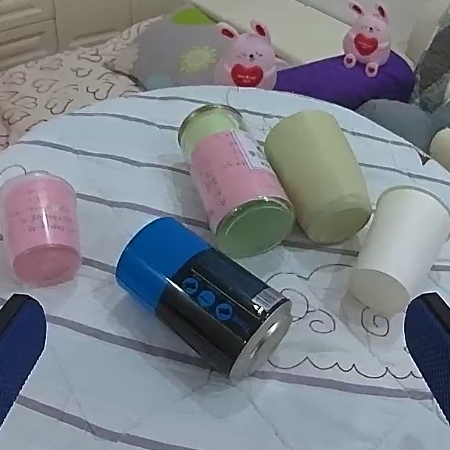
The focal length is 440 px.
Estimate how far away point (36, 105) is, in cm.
125.5
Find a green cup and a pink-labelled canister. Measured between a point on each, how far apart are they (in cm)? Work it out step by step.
Green cup: pixel (317, 185), depth ≈ 34.8 cm
Pink-labelled canister: pixel (241, 190), depth ≈ 32.3 cm
Difference across the image ≈ 6.3 cm
Depth difference = 34.8 - 32.3 = 2.5 cm
Total distance = sqrt(difference across the image^2 + depth difference^2) = sqrt(6.3^2 + 2.5^2) = 6.8 cm
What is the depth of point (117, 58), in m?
1.424
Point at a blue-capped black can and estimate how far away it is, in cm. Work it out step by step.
Pixel: (208, 285)
Edges: (174, 331), (230, 258)
Size in the image = sqrt((230 - 174)^2 + (331 - 258)^2) = 92 px
Real size ≈ 5.9 cm
Distance = focal length * real size / size in the image = 440 * 5.9 / 92 = 28.2 cm
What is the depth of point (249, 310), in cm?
24.6
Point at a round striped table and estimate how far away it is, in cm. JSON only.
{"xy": [204, 442], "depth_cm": 23.1}
